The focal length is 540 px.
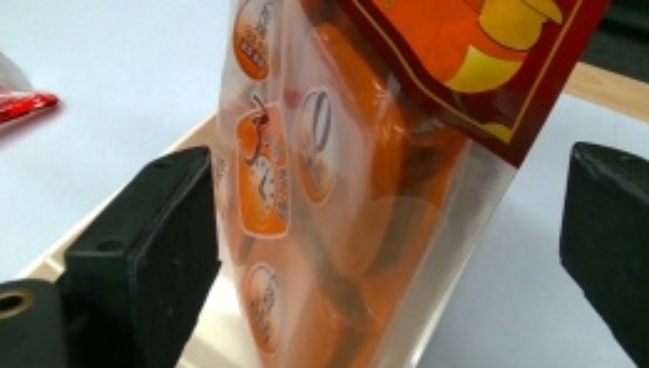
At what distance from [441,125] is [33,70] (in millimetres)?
350

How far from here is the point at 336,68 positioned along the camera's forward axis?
0.14 meters

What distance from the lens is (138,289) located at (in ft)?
0.22

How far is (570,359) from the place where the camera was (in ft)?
0.81

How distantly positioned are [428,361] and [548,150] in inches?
6.46

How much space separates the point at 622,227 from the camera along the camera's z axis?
8.1 cm

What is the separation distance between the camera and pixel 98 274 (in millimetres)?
67

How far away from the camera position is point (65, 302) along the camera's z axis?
6.7cm

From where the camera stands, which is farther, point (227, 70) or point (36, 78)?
point (36, 78)

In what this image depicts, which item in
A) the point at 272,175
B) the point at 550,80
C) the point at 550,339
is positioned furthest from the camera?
the point at 550,339

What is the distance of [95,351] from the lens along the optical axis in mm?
70

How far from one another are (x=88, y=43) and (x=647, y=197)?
1.329 feet

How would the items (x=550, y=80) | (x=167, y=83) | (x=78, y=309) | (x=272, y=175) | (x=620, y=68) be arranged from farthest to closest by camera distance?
(x=620, y=68), (x=167, y=83), (x=272, y=175), (x=550, y=80), (x=78, y=309)

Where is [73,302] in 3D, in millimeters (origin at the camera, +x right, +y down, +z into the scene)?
(-30, 14, 68)

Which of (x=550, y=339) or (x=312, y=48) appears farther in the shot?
(x=550, y=339)

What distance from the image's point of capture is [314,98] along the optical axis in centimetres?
15.8

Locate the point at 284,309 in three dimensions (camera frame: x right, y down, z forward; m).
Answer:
(-0.014, 0.044, 0.194)

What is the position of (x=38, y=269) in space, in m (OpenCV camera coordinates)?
(-0.108, 0.032, 0.211)

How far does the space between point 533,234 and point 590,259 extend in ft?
0.70

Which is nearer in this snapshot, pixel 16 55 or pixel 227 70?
pixel 227 70

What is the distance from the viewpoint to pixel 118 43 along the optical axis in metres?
0.40

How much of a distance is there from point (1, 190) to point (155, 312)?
0.28m

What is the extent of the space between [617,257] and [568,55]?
33 mm
